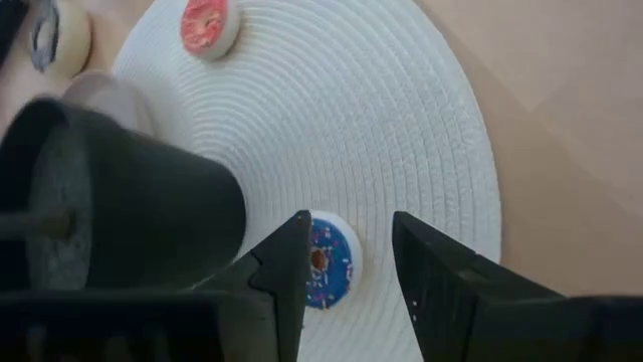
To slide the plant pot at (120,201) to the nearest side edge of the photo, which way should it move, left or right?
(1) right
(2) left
(2) left

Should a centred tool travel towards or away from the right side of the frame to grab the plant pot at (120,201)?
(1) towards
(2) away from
(2) away from

